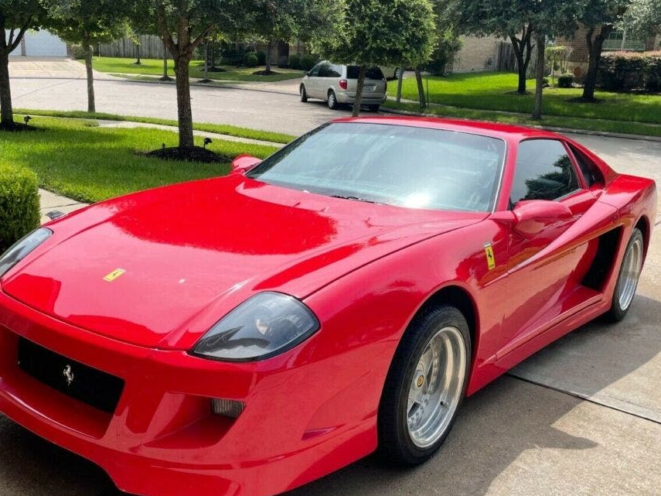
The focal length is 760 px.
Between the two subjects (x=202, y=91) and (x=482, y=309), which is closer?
(x=482, y=309)

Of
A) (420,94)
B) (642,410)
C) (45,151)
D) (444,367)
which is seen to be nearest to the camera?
(444,367)

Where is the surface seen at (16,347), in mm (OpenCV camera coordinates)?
(-1233, 389, 2915)

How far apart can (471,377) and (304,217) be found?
3.46 ft

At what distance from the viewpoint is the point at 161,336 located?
8.20 feet

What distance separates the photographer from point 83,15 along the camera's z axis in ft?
35.2

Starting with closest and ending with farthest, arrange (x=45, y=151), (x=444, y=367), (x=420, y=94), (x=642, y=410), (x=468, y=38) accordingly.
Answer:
(x=444, y=367) < (x=642, y=410) < (x=45, y=151) < (x=420, y=94) < (x=468, y=38)

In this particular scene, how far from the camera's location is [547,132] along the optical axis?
15.7 feet

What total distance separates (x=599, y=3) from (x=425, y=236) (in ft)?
67.4

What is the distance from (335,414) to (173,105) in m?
20.3

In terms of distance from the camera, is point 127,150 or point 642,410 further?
point 127,150

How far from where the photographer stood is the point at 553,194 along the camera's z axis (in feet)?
14.4

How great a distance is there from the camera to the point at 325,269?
2.80 m

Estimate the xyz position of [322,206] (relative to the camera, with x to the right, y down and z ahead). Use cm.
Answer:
(-4, -20, 364)

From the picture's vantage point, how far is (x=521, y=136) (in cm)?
426

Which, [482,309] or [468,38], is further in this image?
[468,38]

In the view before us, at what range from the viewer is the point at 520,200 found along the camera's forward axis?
13.0 ft

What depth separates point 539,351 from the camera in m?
4.68

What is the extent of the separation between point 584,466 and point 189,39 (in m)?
9.76

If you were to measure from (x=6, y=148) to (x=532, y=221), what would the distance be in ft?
30.4

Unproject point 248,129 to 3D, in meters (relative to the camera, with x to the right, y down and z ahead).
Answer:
(-1.78, -2.56, 16.36)

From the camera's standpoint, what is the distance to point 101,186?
8.26 meters

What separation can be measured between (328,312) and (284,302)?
0.51 feet
